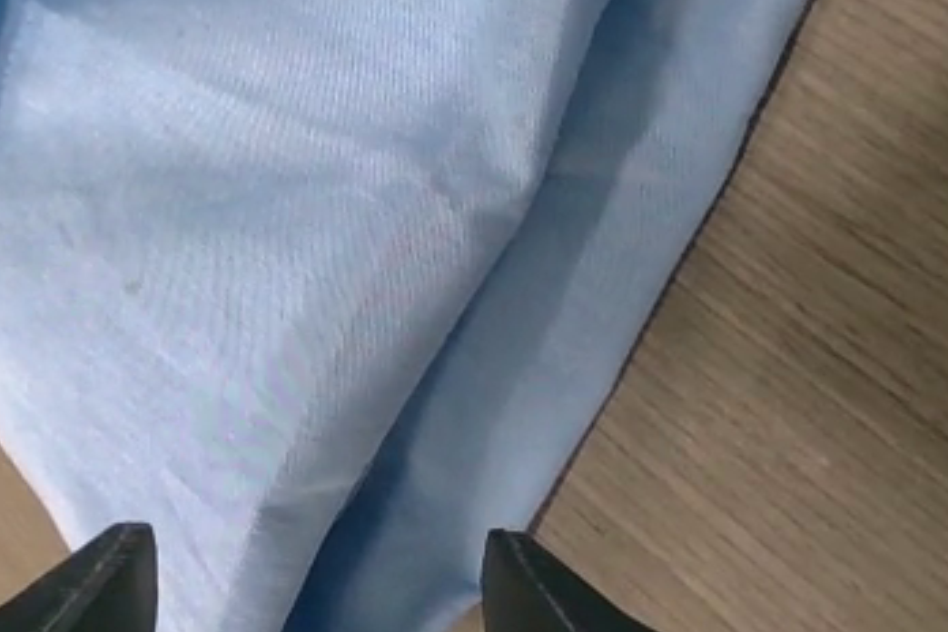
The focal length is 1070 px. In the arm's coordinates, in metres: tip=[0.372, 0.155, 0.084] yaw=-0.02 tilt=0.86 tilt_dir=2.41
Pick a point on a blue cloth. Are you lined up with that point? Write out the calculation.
Blue cloth: at (281, 118)
Where the gripper would land if it went straight down: (563, 421)
Gap right in the picture ≈ -0.040 m
Gap up in the picture ≈ 0.053 m
Picture right, in the arm's axes = (cos(yaw), sin(yaw)) = (cos(-0.02), sin(-0.02)) = (1.000, -0.020)
Picture up, in the arm's axes = (-sin(yaw), cos(yaw)) = (0.020, 1.000)
Move = gap right · picture right + gap up · picture up = -0.040 · (1.000, -0.020) + 0.053 · (0.020, 1.000) = (-0.039, 0.054) m
Target = tip + move = (0.372, 0.155) + (-0.039, 0.054) = (0.333, 0.209) m
Distance to move = √((-0.039)² + 0.054²) = 0.067 m
Lined up (within 0.02 m)? 0.067 ≥ 0.02, so no
